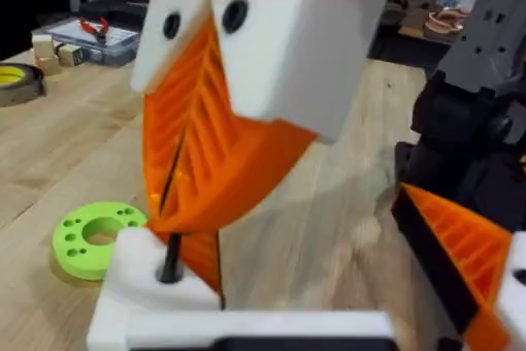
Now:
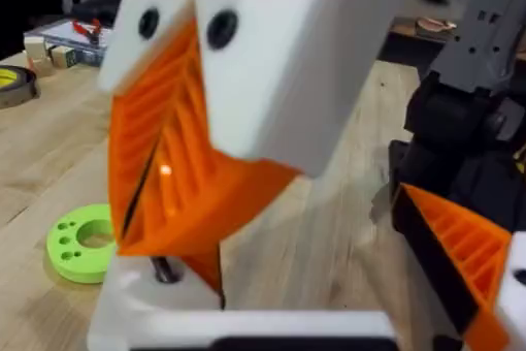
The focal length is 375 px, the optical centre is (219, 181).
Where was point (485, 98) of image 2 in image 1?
[489, 99]
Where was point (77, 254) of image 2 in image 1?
[83, 251]
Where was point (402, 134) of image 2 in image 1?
[409, 136]
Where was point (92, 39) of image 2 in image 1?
[99, 38]
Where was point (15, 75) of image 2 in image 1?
[23, 73]
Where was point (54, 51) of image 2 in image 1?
[61, 49]
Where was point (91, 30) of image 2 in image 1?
[98, 29]
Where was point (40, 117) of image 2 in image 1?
[47, 114]
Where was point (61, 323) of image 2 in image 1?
[66, 319]
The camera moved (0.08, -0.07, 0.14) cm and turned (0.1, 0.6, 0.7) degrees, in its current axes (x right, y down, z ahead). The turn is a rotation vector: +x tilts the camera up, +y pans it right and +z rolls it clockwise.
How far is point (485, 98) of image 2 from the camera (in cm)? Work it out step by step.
In image 1: (489, 99)
Lens distortion: small
Corrected for the turn = (489, 99) rotated by (-0.1, -0.6, -0.7) degrees = (482, 97)
Parallax in x = 482 − 485 = -3 px, too small to triangulate
Depth by eye ≈ 36.2 cm
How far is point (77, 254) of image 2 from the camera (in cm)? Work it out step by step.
In image 1: (83, 251)
Lens distortion: small
Corrected for the turn = (83, 251) rotated by (-0.1, -0.6, -0.7) degrees = (79, 254)
Parallax in x = 79 − 77 = 2 px, too small to triangulate
Depth by eye ≈ 33.5 cm
